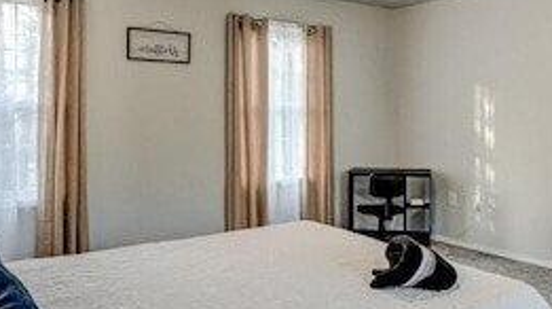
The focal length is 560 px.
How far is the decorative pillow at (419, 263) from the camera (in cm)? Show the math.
Edge pixels: (372, 271), (457, 275)
Real size ≈ 32.3 cm
Size in the image = √((457 − 372)² + (275 − 271)²) = 85 px
Distance from the camera = focal length × real size ÷ size in the image = 560 × 32.3 ÷ 85 = 212.8 cm
